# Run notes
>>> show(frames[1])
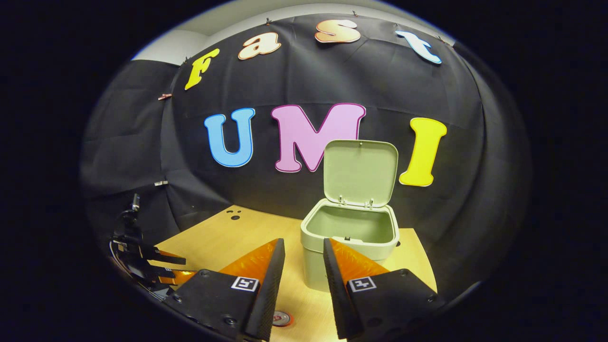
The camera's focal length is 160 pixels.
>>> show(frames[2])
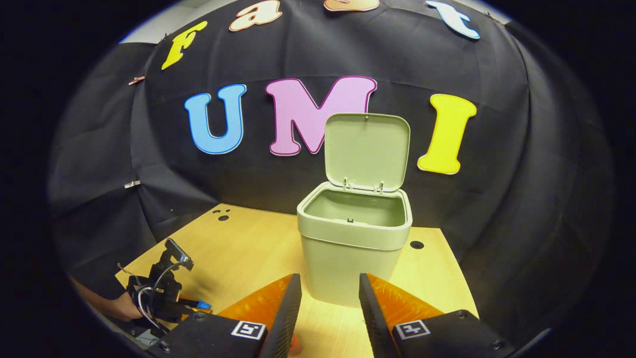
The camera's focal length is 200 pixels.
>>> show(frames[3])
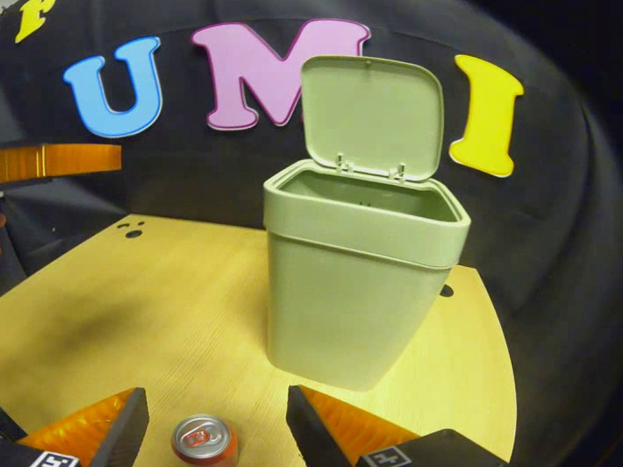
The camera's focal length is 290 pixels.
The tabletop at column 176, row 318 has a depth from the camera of 43.2 cm.
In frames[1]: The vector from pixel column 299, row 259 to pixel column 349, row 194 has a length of 34.3 cm.
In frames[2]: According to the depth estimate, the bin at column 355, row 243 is 27.8 cm from the camera.
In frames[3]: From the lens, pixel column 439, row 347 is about 41.4 cm away.
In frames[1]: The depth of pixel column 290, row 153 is 59.5 cm.
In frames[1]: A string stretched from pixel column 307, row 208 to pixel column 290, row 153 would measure 31.7 cm.
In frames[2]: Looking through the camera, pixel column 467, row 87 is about 38.4 cm away.
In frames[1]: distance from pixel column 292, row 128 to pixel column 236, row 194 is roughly 58.5 cm
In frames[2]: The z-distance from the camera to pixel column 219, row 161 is 75.3 cm.
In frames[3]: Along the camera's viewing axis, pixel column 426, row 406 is 30.3 cm out.
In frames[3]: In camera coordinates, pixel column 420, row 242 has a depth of 22.7 cm.
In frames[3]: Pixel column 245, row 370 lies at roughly 34.8 cm from the camera.
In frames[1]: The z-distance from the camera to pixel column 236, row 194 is 85.0 cm.
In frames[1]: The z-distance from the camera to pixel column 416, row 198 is 50.7 cm.
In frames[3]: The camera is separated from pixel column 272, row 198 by 26.1 cm.
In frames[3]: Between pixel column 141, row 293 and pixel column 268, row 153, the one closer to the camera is pixel column 141, row 293.
